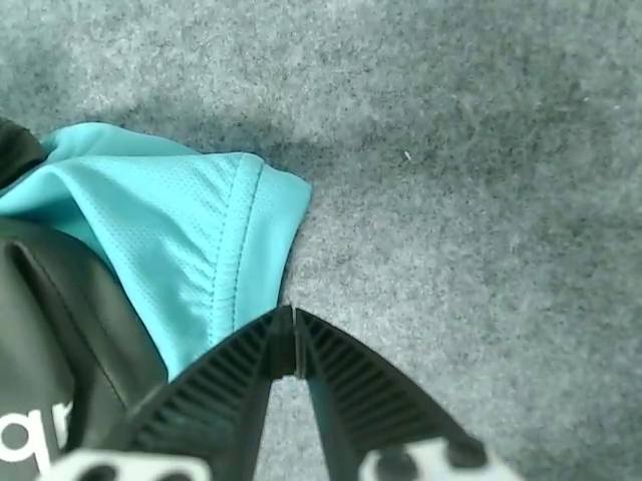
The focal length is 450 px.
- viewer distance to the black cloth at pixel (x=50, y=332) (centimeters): 12.6
